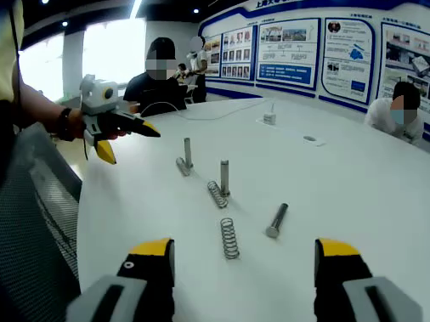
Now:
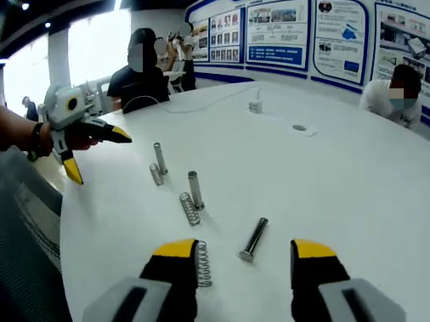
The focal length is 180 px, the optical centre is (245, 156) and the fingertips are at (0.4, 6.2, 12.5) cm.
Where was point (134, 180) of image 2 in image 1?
[160, 171]
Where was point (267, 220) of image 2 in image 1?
[287, 206]
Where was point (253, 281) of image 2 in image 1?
[277, 254]
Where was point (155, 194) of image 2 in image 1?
[182, 184]
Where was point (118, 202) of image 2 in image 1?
[145, 188]
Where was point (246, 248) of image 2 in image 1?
[271, 225]
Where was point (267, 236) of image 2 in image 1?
[287, 219]
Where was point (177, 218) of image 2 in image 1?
[203, 203]
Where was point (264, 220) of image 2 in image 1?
[285, 205]
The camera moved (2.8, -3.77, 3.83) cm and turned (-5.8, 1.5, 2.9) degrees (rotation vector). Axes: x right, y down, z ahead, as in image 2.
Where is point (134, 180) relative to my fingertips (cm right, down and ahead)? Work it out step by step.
In image 1: (160, 171)
Lens distortion: too large to triangulate
Depth ≈ 27.5 cm
Right of the camera ≈ -19.7 cm
Down from the camera ≈ 4.2 cm
Offset = (right, down, depth) - fingertips = (-19.7, 4.2, 27.5) - (0.4, 6.2, 12.5) = (-20.1, -2.0, 15.0) cm
Between the fingers? no
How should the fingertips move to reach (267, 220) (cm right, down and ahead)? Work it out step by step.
In image 1: (287, 206)
Lens distortion: small
Without the rotation = (287, 206) rotated by (5.8, -1.5, -2.9) degrees = (283, 185)
Shift in y = 185 - 220 = -35 px
Pixels from centre = 185 - 156 = 29 px
Depth = (focal length * move down - pixels from centre * move ahead) / shift = (180 * (-3.77) - 29 * 3.83) / (-35) = (-678.6 - 111.07) / (-35) = -789.67 / (-35) = 22.6 cm
Right of the camera ≈ 3.0 cm
Down from the camera ≈ 8.4 cm
Offset = (right, down, depth) - fingertips = (3.0, 8.4, 22.6) - (0.4, 6.2, 12.5) = (2.6, 2.2, 10.1) cm
Between the fingers? no
